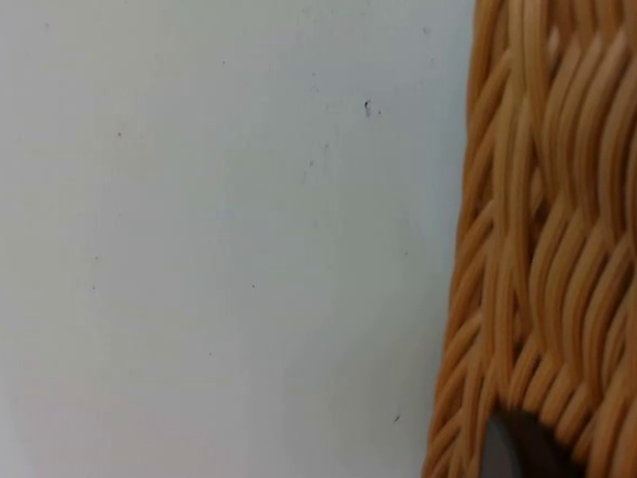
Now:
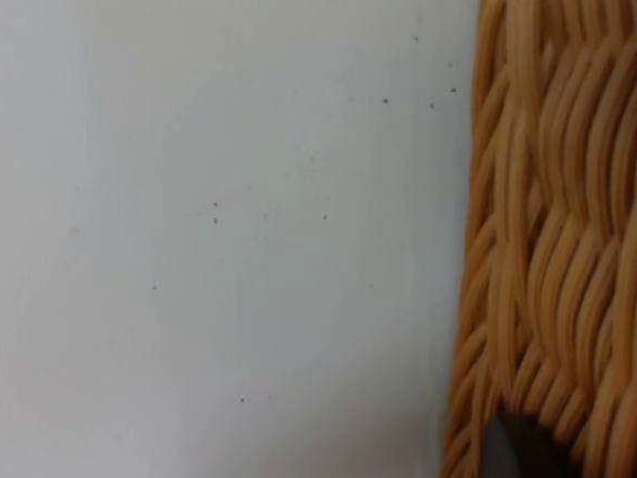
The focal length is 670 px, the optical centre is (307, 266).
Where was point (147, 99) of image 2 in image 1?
out of view
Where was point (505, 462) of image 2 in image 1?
on the gripper
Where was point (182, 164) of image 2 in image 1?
out of view
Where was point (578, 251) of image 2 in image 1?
moved
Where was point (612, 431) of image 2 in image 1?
on the gripper
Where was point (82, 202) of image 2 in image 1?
out of view
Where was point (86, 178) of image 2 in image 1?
out of view
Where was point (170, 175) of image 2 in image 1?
out of view
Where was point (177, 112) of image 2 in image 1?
out of view
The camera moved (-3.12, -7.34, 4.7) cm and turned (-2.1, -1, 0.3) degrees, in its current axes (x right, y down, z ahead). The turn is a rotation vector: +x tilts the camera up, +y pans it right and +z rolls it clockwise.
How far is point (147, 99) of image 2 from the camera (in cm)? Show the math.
In image 1: out of view, so can't triangulate
Estimated depth ≈ 12.7 cm
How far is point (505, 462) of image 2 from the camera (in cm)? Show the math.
In image 1: it moves with the camera, so can't triangulate
Estimated depth ≈ 10.2 cm
